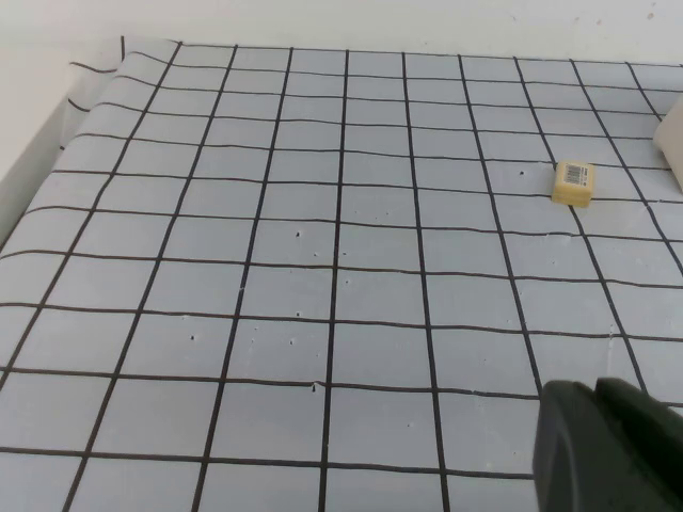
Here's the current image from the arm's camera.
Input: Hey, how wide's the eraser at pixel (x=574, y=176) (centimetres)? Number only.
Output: 2.1
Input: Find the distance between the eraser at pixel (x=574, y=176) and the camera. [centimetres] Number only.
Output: 39.5
